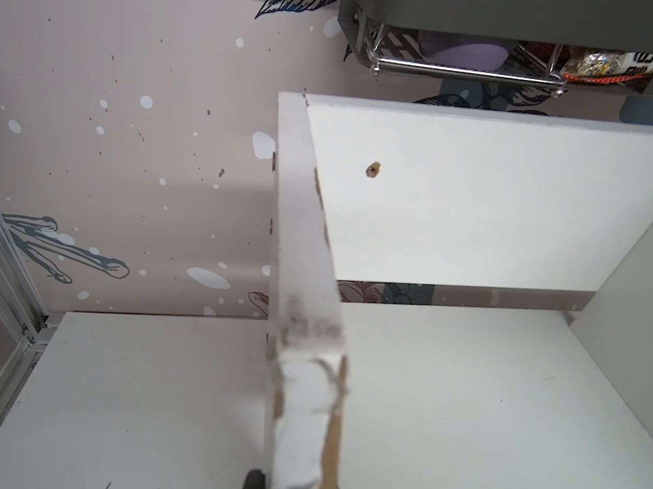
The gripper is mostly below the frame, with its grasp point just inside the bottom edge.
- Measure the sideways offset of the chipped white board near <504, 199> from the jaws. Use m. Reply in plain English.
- To line the gripper up with the chipped white board near <504, 199>, it needs to move 0.094 meters right.
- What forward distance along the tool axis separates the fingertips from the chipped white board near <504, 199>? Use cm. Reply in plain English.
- Depth-wise, along the approach, the chipped white board near <504, 199> lies in front of the fingers by 9.5 centimeters.
